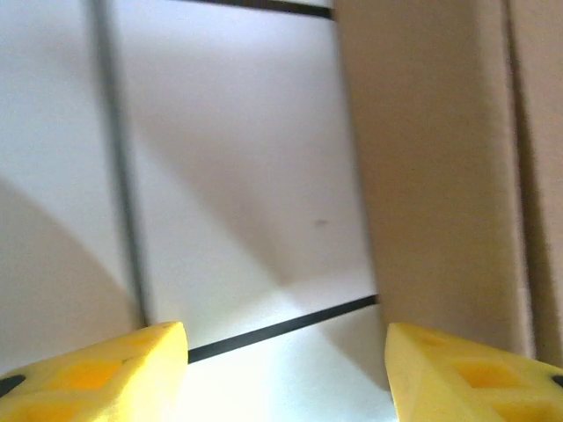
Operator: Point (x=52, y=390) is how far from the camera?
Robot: roughly 6.0cm
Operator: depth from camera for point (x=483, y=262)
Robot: roughly 8.8cm
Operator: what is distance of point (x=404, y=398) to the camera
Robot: roughly 8.2cm
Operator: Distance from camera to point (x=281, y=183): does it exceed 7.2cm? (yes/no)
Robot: yes
